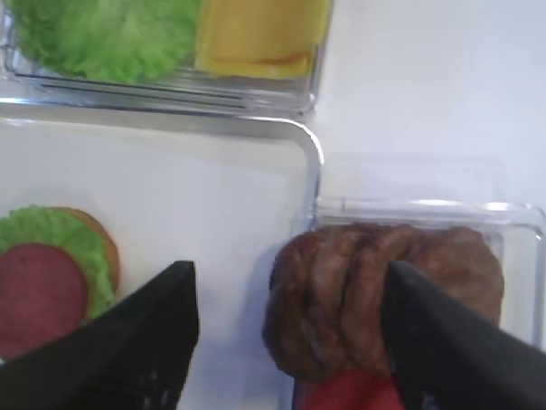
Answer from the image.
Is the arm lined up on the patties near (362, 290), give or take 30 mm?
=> nope
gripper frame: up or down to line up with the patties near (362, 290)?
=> down
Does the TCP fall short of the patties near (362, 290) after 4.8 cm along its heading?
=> yep
